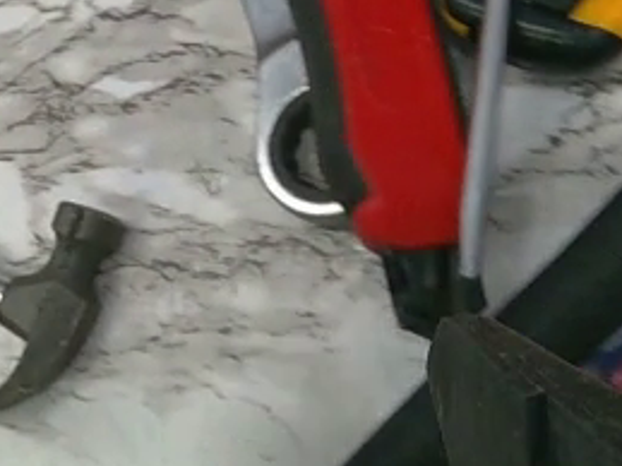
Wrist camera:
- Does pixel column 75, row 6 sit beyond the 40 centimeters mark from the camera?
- no
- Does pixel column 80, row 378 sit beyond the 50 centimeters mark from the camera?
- no
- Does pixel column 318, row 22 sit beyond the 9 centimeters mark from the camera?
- yes
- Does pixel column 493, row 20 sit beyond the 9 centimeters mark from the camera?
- yes
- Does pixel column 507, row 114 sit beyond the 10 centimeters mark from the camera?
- yes
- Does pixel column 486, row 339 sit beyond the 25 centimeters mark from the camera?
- no
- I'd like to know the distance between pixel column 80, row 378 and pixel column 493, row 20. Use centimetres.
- 13.4 centimeters
